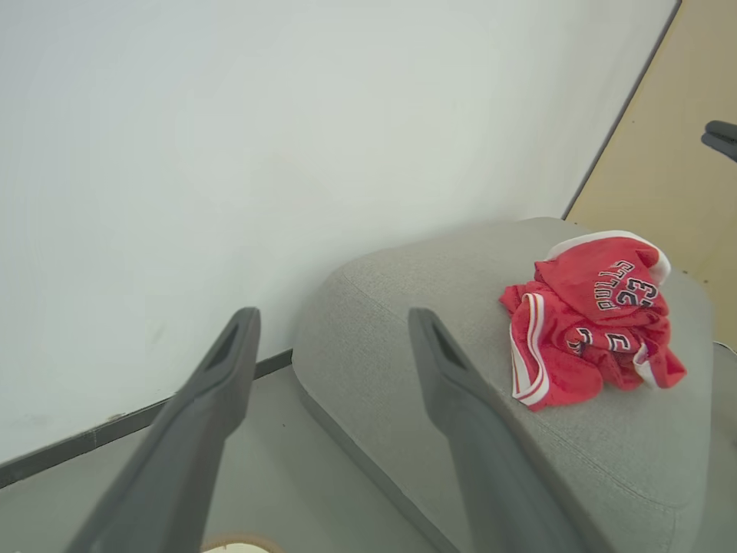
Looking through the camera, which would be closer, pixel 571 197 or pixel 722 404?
pixel 722 404

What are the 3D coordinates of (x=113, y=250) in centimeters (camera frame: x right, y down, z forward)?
(-29.0, -3.0, 40.1)

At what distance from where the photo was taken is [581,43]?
0.922m

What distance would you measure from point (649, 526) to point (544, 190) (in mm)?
1248

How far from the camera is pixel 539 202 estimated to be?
1.449m

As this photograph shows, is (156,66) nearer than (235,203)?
Yes

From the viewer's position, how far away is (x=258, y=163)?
0.480m

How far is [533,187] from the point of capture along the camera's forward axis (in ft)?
4.213

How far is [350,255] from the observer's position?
75.0 centimetres

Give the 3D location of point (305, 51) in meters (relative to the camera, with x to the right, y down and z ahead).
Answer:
(-0.074, -0.273, 0.435)

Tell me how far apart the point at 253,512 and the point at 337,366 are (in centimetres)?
24.4

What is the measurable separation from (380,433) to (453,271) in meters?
0.261

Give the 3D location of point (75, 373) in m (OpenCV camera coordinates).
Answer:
(-0.377, 0.127, 0.451)

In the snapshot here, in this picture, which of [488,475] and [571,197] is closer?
[488,475]

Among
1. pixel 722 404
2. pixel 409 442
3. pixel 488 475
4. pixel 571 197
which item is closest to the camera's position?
pixel 488 475

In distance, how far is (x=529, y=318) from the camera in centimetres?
42.7

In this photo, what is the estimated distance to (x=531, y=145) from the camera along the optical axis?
1065 mm

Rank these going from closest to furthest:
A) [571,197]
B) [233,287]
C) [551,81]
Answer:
[233,287]
[551,81]
[571,197]

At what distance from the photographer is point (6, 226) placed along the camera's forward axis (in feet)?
1.028

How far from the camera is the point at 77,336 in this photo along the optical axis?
42.4cm

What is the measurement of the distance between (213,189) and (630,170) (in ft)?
4.978

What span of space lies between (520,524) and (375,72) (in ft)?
1.896

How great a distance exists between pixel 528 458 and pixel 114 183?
0.436 m
